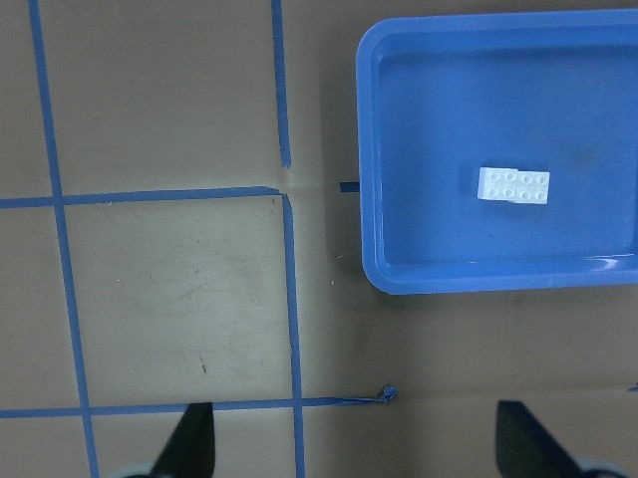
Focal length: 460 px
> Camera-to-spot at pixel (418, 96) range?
46.7 cm
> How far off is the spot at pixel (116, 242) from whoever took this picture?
49.2 cm
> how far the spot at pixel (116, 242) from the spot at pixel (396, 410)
36.0 cm
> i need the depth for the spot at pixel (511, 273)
47.3 cm
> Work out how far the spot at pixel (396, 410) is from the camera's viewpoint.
52.4 cm
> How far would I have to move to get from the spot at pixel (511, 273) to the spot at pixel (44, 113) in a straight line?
50.5 cm
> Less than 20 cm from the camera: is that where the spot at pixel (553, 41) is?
no
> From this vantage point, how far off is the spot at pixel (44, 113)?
47.0 cm
